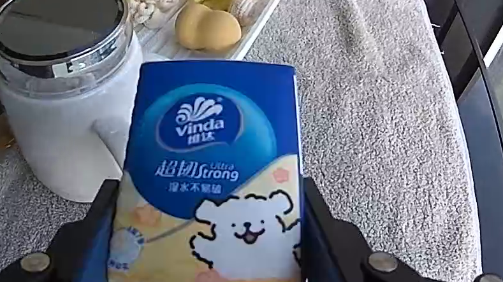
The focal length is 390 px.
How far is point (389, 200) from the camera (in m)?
0.252
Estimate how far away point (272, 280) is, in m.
0.088
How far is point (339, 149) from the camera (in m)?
0.283
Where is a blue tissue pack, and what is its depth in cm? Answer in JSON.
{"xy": [211, 176], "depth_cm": 10.3}
